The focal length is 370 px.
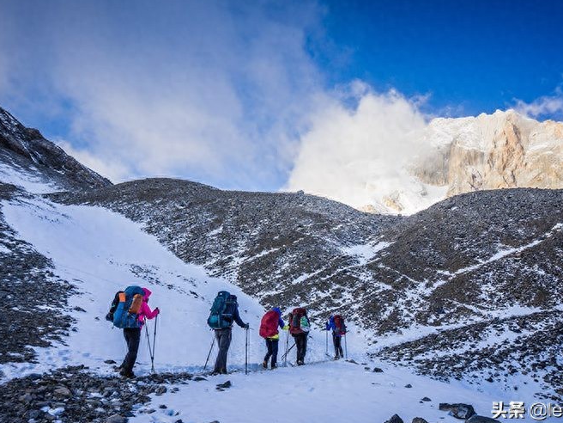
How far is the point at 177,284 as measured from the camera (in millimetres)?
28007

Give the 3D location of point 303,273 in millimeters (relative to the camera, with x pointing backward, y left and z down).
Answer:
(-34689, -2039, 5793)

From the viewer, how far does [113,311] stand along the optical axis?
10496 millimetres

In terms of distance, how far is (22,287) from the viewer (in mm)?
14572

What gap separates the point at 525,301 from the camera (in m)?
25.0

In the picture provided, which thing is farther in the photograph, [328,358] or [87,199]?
[87,199]

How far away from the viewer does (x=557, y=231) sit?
107 ft

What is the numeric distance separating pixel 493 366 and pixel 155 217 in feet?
144

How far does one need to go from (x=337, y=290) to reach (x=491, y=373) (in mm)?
16868

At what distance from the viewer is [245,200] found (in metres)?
54.9

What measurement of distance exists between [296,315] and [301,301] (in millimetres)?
14581

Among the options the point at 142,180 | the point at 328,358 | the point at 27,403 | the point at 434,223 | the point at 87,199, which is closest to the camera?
the point at 27,403

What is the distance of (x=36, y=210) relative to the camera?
107 ft

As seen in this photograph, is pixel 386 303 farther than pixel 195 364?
Yes

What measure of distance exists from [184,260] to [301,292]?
15.1 metres

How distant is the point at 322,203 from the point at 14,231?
125 ft

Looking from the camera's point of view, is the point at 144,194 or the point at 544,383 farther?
the point at 144,194

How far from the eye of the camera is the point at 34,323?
38.7 ft

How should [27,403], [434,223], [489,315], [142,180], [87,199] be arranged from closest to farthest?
[27,403]
[489,315]
[434,223]
[87,199]
[142,180]

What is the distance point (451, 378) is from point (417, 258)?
21.5m

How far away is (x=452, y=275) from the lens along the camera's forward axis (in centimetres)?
3089

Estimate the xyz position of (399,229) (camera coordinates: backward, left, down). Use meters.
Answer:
(-43.89, -13.96, 2.08)

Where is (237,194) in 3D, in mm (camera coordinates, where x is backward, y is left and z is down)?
(-58497, 6954, -2632)
